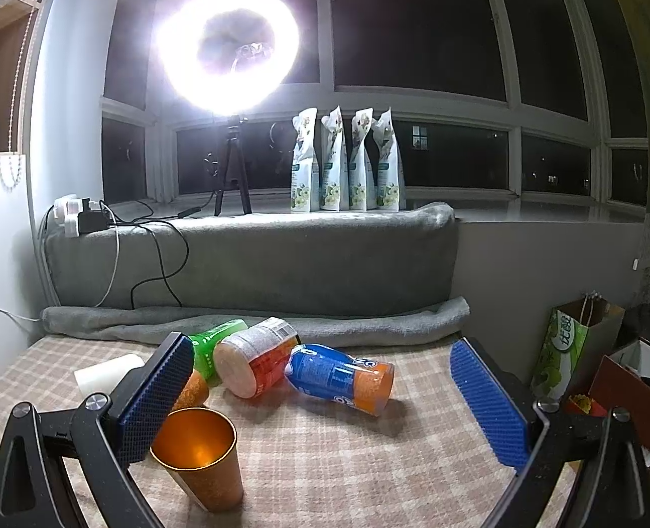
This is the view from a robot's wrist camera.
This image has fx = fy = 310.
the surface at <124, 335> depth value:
0.468 metres
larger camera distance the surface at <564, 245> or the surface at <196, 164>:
the surface at <196, 164>
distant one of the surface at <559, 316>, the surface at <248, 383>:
the surface at <559, 316>
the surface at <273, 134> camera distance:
1.200 metres
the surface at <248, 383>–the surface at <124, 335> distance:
0.299 metres
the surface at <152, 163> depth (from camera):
1.106 metres
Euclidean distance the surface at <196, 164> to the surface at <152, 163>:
0.198 metres
